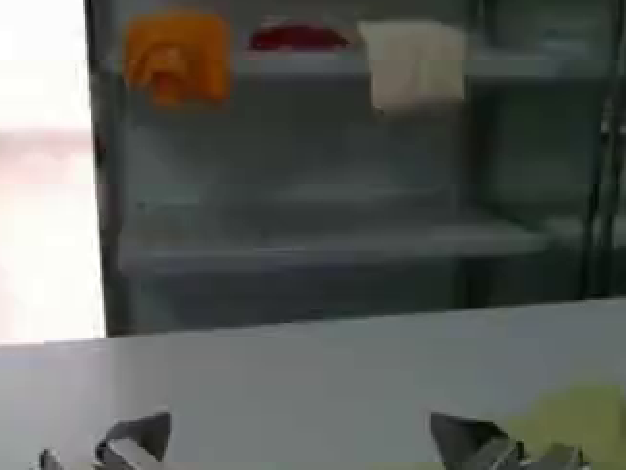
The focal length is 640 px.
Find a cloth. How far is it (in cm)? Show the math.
Location: (176, 47)
Endpoints: (126, 58), (228, 58)
Size in pixels = 228 - 126 = 102 px
Actual size ≈ 17.7 cm
Distance = focal length * actual size / size in pixels = 640 * 17.7 / 102 = 111.1 cm
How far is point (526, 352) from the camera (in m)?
0.63
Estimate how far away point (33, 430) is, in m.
0.49
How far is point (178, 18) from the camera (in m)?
1.09
